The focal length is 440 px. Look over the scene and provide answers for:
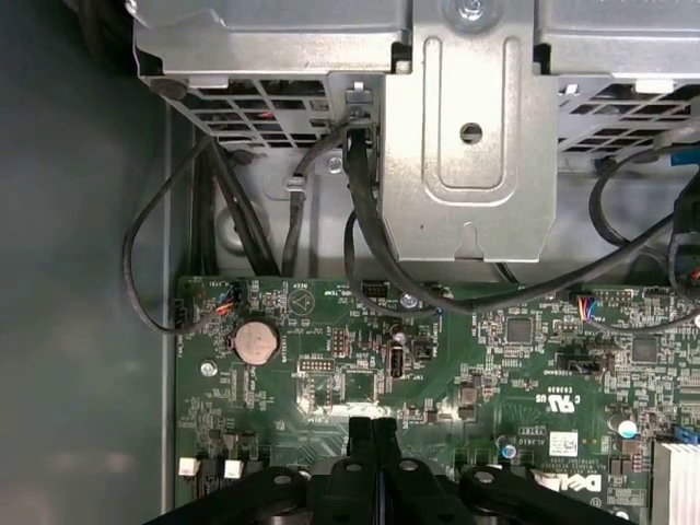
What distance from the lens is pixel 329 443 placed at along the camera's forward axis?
0.674 feet

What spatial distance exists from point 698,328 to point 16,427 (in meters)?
0.264

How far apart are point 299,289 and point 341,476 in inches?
4.30

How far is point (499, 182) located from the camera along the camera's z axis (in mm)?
120

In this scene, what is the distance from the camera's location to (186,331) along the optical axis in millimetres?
191

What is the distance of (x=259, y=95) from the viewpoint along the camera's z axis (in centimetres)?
14.3

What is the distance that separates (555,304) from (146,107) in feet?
0.656

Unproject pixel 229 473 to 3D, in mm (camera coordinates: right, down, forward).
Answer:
(-52, 90, 189)

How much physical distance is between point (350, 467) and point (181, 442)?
0.424 ft

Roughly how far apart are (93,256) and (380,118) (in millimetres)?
106

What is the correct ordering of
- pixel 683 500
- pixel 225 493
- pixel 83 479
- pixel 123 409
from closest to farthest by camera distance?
1. pixel 225 493
2. pixel 83 479
3. pixel 123 409
4. pixel 683 500

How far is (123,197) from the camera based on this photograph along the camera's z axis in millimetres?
164

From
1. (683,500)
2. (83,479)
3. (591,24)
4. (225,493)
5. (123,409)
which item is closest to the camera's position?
(225,493)

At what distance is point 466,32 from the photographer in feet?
0.394

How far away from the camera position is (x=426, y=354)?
201mm

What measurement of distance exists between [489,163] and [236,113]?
0.313 feet

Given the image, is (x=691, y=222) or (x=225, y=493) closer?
(x=225, y=493)

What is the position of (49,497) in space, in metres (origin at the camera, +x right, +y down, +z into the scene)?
(-0.089, 0.068, 0.128)

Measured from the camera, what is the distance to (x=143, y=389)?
183 mm

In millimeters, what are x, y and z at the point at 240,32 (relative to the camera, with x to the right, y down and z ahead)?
(-31, -68, 124)

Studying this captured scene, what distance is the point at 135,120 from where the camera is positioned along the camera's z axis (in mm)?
171

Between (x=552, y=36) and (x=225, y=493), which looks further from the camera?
(x=552, y=36)

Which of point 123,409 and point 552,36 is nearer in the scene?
point 552,36
